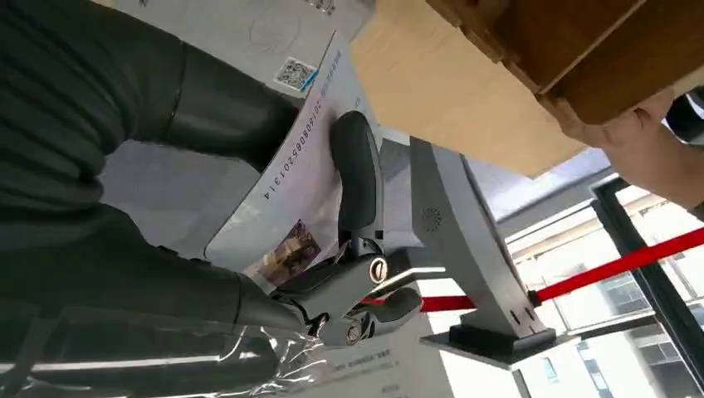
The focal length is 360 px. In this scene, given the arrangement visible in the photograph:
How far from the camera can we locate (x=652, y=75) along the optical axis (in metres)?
0.156

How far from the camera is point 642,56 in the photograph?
0.159 meters

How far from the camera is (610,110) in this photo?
16.7 centimetres

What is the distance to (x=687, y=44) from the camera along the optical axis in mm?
148

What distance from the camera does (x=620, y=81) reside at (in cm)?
16.5
